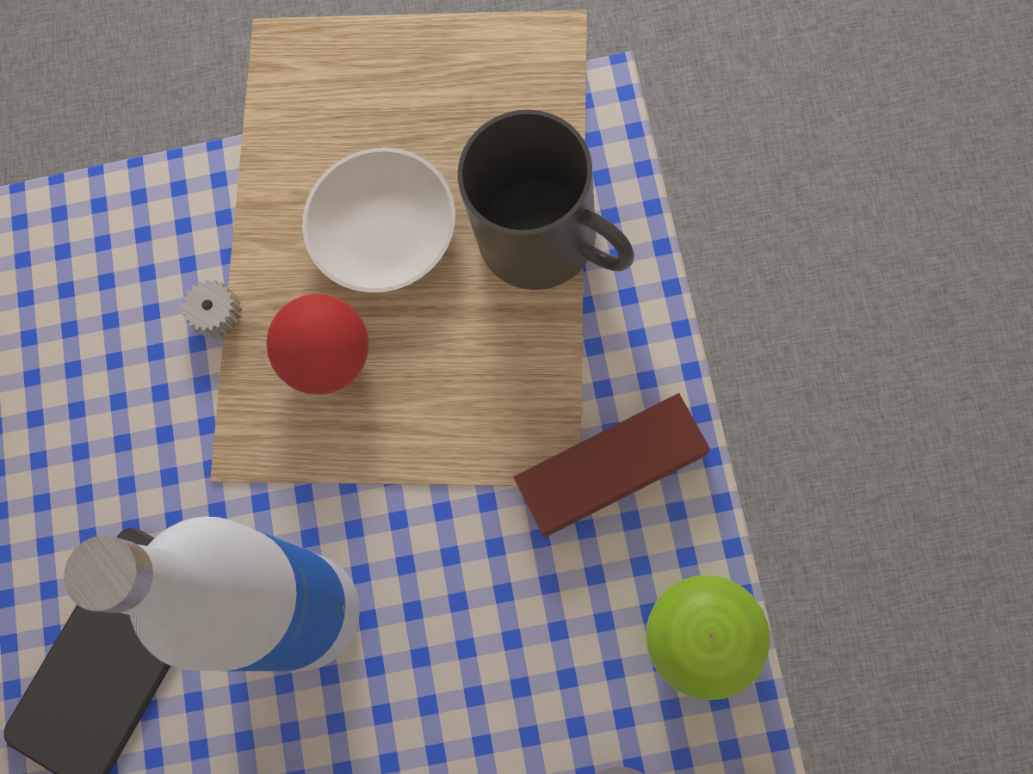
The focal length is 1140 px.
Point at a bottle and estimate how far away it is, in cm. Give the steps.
Location: (220, 597)
Opposite edges: (211, 517), (211, 670)
Size in pixels = 670 - 517 = 153 px
True size ≈ 7.4 cm
Depth = focal length × true size / size in pixels = 1140 × 7.4 / 153 = 55.1 cm
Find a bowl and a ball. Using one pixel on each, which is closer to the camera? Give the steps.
Bowl: pixel (379, 219), depth ≈ 80.4 cm
Ball: pixel (317, 344), depth ≈ 72.1 cm
Depths: 72.1 < 80.4
Answer: ball
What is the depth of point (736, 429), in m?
1.65
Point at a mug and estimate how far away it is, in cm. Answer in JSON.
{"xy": [532, 193], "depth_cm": 79.9}
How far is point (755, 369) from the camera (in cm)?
166.4
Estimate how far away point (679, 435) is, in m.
0.73
